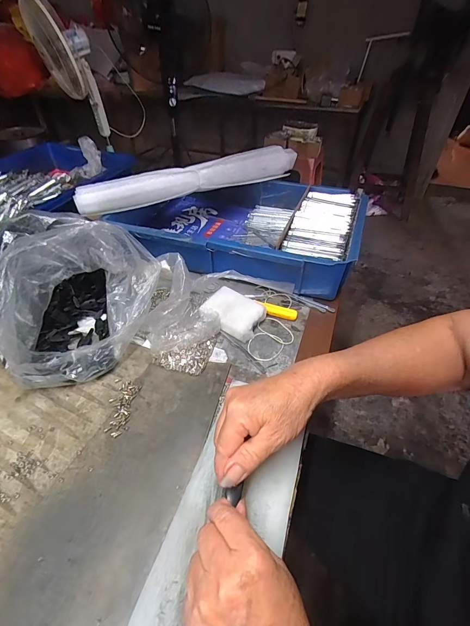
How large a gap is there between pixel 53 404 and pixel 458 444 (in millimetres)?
1091

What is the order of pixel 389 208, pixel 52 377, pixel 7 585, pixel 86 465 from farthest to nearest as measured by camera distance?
pixel 389 208
pixel 52 377
pixel 86 465
pixel 7 585

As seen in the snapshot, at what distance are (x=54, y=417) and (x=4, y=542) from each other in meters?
0.114

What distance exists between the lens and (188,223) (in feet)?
2.202

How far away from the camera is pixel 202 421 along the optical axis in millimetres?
342

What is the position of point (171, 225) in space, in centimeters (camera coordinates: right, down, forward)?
(-13.4, -18.5, 66.1)

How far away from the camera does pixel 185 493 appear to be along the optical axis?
0.285 meters

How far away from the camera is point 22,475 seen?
30.2 centimetres

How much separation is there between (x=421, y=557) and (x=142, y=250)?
0.442 meters

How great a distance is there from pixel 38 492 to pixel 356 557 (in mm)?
342

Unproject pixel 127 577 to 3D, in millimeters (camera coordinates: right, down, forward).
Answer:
(-84, 207, 244)

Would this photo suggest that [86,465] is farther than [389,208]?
No

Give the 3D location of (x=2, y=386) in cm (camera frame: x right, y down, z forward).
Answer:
(-27.9, 8.8, 37.5)

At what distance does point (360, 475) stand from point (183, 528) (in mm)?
245

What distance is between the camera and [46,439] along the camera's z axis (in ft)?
1.080

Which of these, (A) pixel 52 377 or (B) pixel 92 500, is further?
(A) pixel 52 377

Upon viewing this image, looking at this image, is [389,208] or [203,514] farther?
[389,208]

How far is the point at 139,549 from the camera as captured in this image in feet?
0.845

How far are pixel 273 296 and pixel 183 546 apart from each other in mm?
341

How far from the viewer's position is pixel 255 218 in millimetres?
661

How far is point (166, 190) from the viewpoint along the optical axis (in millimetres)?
555

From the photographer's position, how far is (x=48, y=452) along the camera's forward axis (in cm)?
31.9

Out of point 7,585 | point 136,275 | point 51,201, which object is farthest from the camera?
point 51,201
